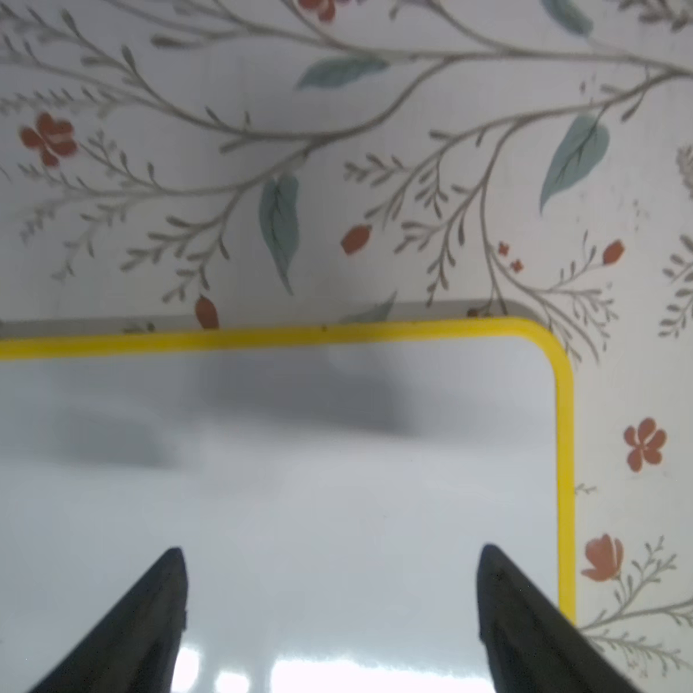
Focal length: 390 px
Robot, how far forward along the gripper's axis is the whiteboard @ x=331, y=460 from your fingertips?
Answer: about 3.5 centimeters
